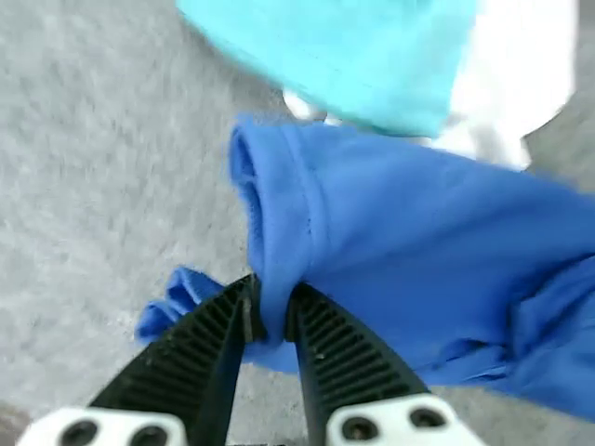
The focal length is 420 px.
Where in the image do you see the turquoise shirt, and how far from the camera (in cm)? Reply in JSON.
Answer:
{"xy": [363, 47], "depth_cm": 18.3}

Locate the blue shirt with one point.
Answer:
(418, 269)

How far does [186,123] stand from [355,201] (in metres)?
0.14

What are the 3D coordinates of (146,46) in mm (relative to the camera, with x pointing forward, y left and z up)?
(222, 73, 89)

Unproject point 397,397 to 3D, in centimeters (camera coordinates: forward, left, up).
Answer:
(8.0, -2.1, -3.4)

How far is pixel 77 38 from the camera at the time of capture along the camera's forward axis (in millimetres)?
221

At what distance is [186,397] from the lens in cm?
8.2

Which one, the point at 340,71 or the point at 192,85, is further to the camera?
the point at 192,85

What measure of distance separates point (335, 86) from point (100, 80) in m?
0.13

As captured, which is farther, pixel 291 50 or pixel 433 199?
pixel 291 50

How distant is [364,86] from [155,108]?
11.6 centimetres

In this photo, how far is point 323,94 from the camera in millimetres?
184

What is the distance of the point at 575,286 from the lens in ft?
0.59

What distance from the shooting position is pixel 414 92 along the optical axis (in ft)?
0.59

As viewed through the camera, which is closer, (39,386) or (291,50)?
(291,50)

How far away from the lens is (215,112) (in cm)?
23.1

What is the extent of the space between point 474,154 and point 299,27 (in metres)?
0.12

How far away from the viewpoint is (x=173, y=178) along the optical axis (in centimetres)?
24.1

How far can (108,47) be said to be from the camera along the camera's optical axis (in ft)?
0.73
